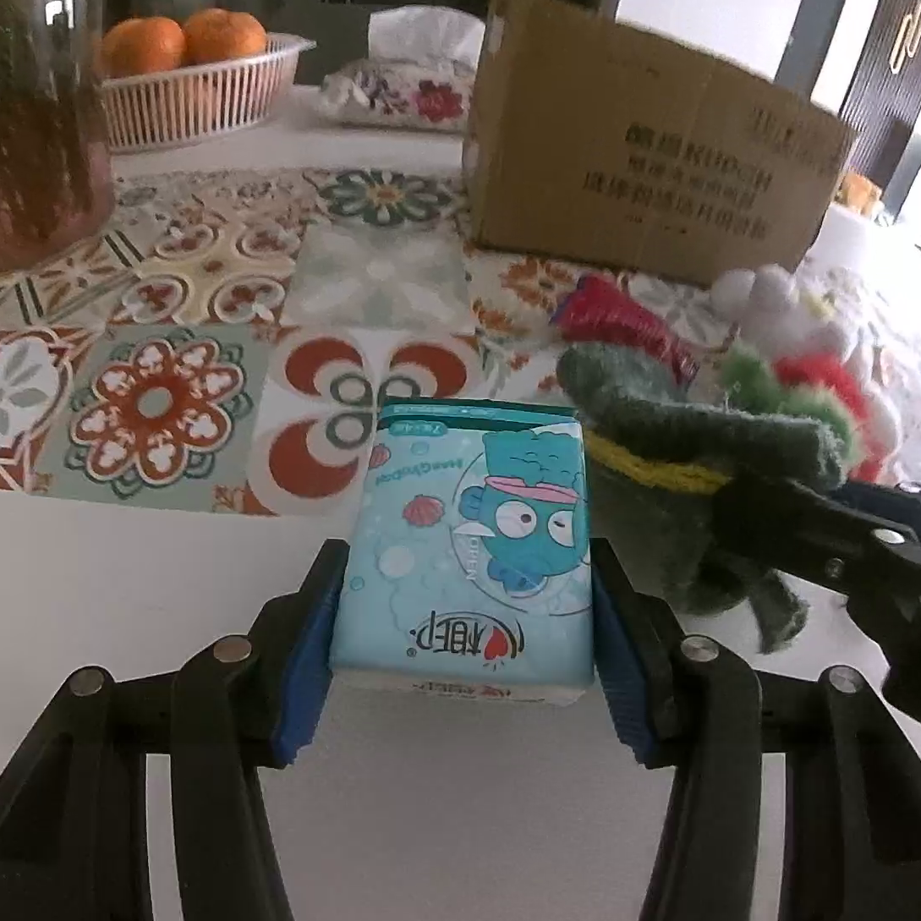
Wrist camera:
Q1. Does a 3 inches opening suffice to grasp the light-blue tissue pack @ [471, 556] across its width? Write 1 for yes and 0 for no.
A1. 1

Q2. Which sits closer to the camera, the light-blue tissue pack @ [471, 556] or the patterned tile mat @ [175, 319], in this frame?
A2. light-blue tissue pack

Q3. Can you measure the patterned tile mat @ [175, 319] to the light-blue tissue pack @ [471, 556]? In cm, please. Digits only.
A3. 19.8

